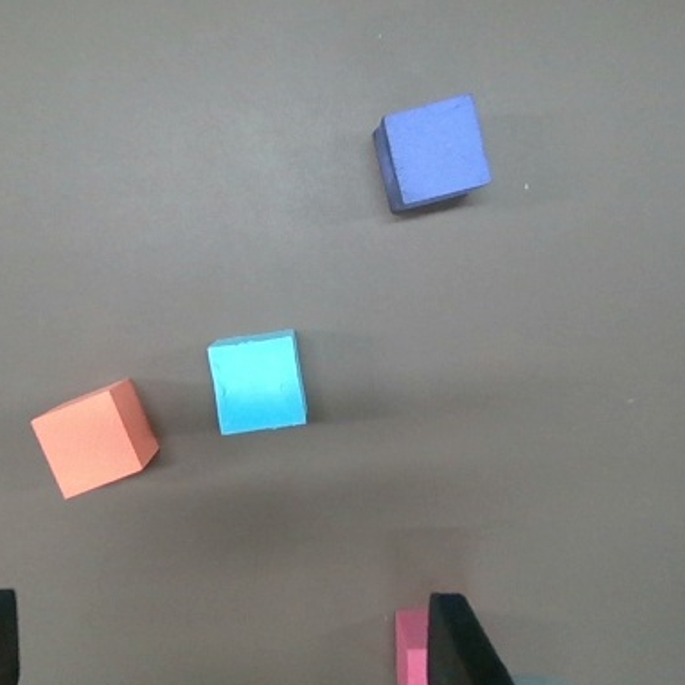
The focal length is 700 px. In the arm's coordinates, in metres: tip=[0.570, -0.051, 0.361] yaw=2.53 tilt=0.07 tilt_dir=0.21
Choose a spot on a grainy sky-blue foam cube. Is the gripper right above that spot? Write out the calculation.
Grainy sky-blue foam cube: at (257, 383)
Where the gripper would land: (276, 376)
Gap right in the image ≈ -0.012 m
Gap up in the image ≈ -0.006 m
Image right, in the arm's axes = (cos(yaw), sin(yaw)) = (cos(2.53), sin(2.53)) = (-0.819, 0.574)
Image up, in the arm's axes = (-sin(yaw), cos(yaw)) = (-0.574, -0.819)
Move = gap right × image right + gap up × image up = -0.012 × (-0.819, 0.574) + (-0.006) × (-0.574, -0.819) = (0.013, -0.002) m
Goal = tip + move = (0.570, -0.051) + (0.013, -0.002) = (0.583, -0.053) m
Distance to move = √(0.013² + (-0.002)²) = 0.013 m
Lined up (within 0.02 m)? 0.013 < 0.02, so yes
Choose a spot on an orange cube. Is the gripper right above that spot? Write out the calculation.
Orange cube: at (97, 441)
Where the gripper would land: (276, 376)
Gap right in the image ≈ -0.122 m
Gap up in the image ≈ -0.044 m
Image right, in the arm's axes = (cos(yaw), sin(yaw)) = (cos(2.53), sin(2.53)) = (-0.819, 0.574)
Image up, in the arm's axes = (-sin(yaw), cos(yaw)) = (-0.574, -0.819)
Move = gap right × image right + gap up × image up = -0.122 × (-0.819, 0.574) + (-0.044) × (-0.574, -0.819) = (0.125, -0.034) m
Goal = tip + move = (0.570, -0.051) + (0.125, -0.034) = (0.695, -0.085) m
Distance to move = √(0.125² + (-0.034)²) = 0.130 m
Lined up (within 0.02 m)? 0.130 ≥ 0.02, so no
